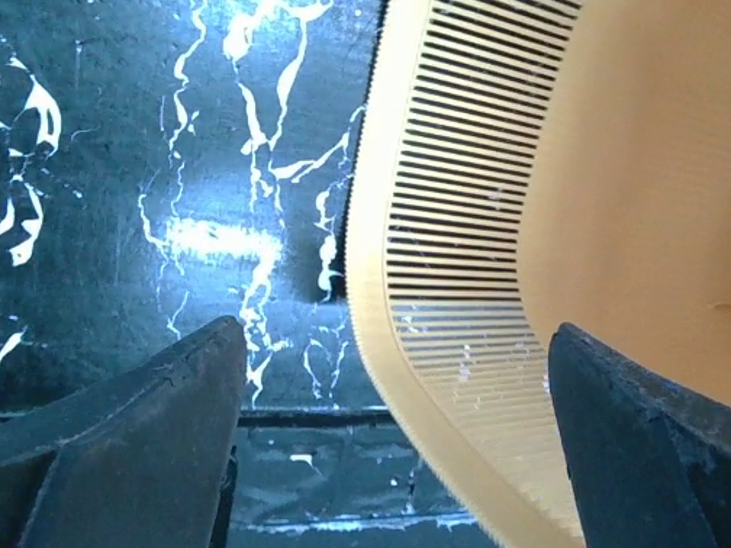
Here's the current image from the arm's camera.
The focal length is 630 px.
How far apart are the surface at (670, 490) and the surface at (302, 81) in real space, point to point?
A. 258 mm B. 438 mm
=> A.
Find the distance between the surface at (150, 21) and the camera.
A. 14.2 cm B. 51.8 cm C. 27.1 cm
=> C.
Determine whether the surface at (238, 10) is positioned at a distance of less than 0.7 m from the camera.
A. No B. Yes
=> B.
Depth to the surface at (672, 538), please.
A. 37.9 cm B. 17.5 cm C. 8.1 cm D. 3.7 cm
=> C.
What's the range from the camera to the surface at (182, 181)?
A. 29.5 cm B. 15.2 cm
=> A.
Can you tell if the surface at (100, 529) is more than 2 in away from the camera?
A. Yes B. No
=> A.
